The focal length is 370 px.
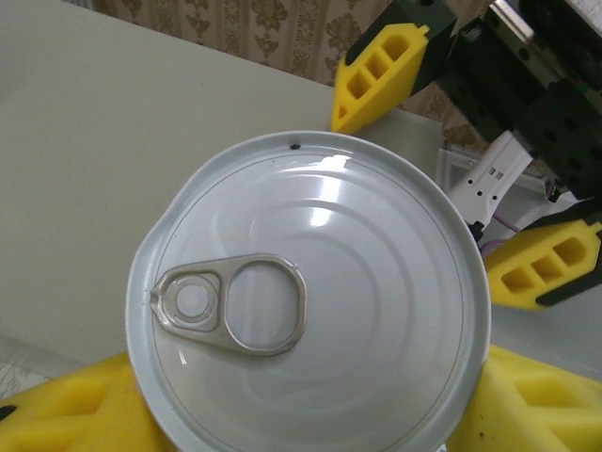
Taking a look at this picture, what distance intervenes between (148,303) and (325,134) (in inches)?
2.11

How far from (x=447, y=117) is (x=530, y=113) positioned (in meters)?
0.604

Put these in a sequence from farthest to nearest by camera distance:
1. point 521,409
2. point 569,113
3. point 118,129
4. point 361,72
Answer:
point 118,129, point 361,72, point 569,113, point 521,409

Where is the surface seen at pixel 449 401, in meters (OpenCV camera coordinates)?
(0.026, 0.032, 0.066)

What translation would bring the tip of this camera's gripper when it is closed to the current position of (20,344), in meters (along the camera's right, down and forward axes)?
(-0.115, 0.013, 0.051)

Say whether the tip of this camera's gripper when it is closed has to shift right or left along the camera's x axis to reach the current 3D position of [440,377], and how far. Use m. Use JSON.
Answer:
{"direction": "right", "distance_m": 0.025}

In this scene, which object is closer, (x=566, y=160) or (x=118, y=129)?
(x=566, y=160)

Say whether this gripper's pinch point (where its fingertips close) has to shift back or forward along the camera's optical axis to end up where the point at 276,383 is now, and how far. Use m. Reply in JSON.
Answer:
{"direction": "back", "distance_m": 0.019}

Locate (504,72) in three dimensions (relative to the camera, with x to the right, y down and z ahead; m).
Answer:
(0.096, -0.074, 0.174)

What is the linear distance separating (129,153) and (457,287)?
0.597 feet

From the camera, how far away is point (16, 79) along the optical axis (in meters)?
0.213

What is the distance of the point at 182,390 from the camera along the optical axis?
0.229ft

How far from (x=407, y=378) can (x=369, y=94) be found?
138 millimetres

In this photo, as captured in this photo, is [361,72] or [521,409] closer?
[521,409]

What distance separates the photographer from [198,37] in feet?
2.403

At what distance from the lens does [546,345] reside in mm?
543

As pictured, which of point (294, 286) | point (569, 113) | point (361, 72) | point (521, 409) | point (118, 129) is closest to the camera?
point (521, 409)

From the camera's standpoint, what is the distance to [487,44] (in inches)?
6.90

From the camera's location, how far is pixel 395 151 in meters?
0.226

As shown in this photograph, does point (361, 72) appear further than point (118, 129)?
No

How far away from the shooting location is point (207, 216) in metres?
0.082

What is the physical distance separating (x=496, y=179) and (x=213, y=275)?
1.484 ft

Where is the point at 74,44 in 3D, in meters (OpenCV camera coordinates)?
(-0.150, -0.119, 0.237)

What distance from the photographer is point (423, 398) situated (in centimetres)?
7.5

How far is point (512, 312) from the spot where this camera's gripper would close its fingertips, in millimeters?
585

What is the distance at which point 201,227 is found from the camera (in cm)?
8.2
